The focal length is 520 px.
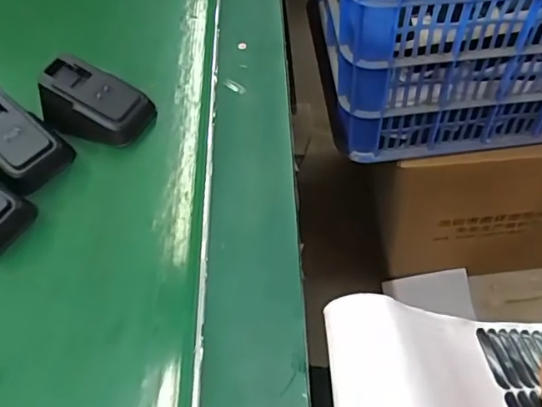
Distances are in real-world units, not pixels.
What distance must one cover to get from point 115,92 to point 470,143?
0.528m

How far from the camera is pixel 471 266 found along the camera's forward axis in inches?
39.69

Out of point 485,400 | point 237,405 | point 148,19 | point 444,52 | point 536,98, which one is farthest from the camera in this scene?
point 148,19

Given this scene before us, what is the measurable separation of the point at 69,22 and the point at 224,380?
88.6cm

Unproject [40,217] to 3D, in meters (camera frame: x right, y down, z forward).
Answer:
(-0.138, 0.006, 0.346)

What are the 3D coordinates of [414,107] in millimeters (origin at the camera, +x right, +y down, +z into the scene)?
(185, -124, 644)

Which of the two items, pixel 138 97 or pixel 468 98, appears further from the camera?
pixel 468 98

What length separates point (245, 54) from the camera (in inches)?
15.50

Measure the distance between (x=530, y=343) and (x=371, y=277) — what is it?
2.233 ft

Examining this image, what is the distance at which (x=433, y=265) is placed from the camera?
99.3 centimetres

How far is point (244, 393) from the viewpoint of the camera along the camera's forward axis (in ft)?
0.872

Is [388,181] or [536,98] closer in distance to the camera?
[536,98]

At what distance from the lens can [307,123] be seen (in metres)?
1.248

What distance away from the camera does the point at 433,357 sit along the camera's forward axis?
0.289 m

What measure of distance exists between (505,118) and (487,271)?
1.430 ft

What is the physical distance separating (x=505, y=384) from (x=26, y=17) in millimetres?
978

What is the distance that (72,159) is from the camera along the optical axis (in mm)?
367

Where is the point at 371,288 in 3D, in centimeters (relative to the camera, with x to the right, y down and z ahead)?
(19.6, 15.9, 100.8)

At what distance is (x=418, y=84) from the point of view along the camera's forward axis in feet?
2.026

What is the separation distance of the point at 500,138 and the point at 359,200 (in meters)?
0.375

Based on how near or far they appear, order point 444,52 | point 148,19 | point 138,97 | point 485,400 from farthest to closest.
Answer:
1. point 148,19
2. point 444,52
3. point 138,97
4. point 485,400

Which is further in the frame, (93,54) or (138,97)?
(93,54)

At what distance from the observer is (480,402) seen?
28.8 centimetres
